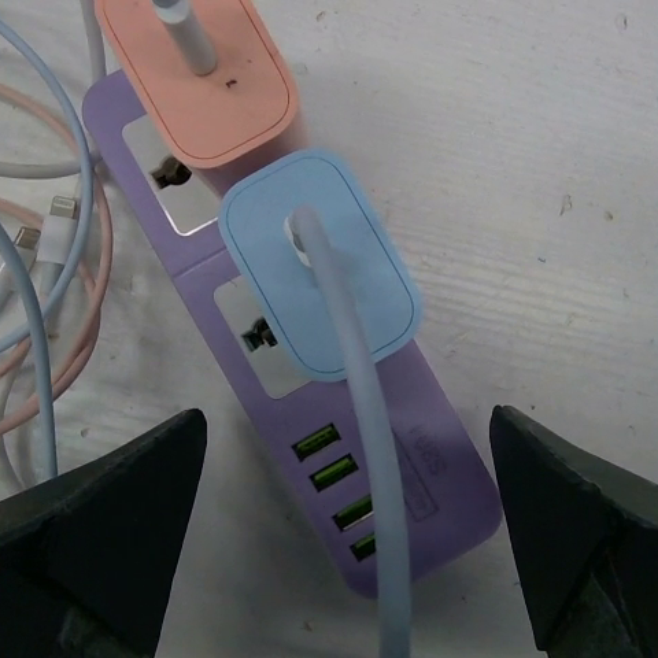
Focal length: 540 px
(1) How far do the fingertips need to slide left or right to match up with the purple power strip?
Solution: 28 millimetres right
